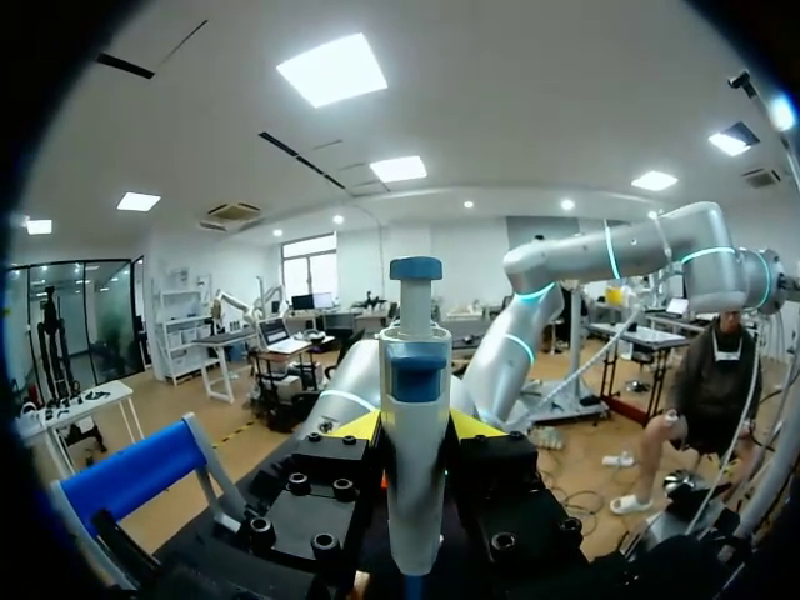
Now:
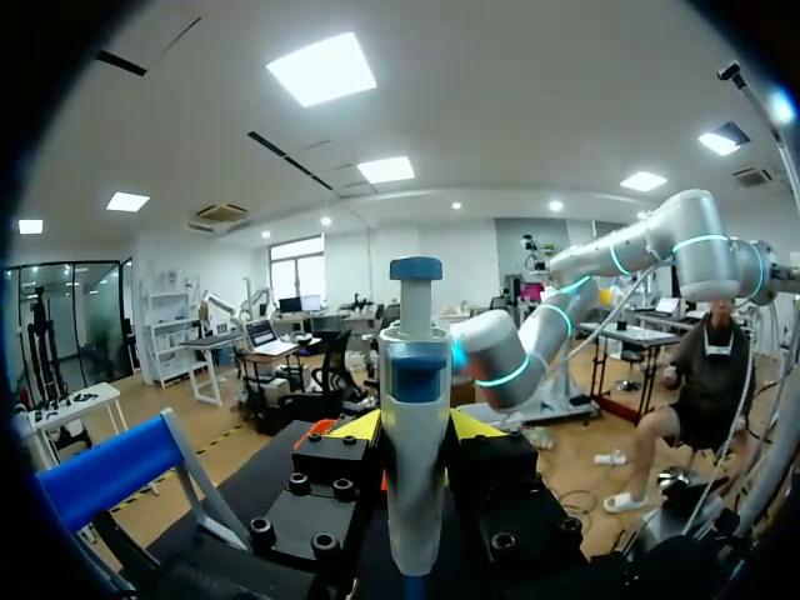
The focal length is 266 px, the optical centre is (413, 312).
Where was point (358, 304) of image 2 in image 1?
[370, 302]
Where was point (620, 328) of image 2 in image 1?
[631, 329]
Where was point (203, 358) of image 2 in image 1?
[215, 355]
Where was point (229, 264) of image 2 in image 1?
[241, 262]
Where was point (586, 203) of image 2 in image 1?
[598, 202]
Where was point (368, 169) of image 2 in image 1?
[380, 168]
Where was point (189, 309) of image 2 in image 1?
[201, 306]
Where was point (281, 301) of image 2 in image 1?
[294, 299]
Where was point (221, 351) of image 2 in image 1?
[234, 349]
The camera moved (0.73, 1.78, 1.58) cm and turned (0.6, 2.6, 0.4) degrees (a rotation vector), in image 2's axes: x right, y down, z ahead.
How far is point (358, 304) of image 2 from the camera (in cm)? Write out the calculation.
Same point in image 1: (370, 302)
Lens distortion: small
With the camera's turn undone = (370, 302) rotated by (-0.6, -2.6, -0.4) degrees = (357, 305)
Disparity in x = 357 - 358 = -1 px, too small to triangulate
Estimated depth ~ 456.4 cm
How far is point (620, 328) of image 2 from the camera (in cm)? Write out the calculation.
Same point in image 1: (631, 329)
Lens distortion: too large to triangulate
Estimated depth ~ 184.5 cm
